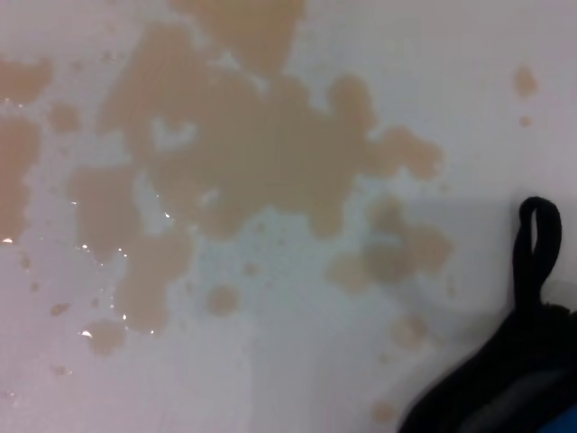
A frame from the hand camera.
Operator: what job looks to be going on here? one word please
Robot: cleaning
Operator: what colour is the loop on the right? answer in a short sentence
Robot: the loop is black.
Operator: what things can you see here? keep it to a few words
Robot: spilled liquid, pale surface, black item with a loop
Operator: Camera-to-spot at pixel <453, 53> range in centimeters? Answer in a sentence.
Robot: That's 21.5 cm.
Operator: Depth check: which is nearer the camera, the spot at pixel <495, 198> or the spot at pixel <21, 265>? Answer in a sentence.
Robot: That would be the spot at pixel <21, 265>.
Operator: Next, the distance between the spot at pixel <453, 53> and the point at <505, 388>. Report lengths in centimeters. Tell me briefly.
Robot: roughly 12.6 cm
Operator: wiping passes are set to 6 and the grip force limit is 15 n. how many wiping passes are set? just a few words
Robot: 6 passes
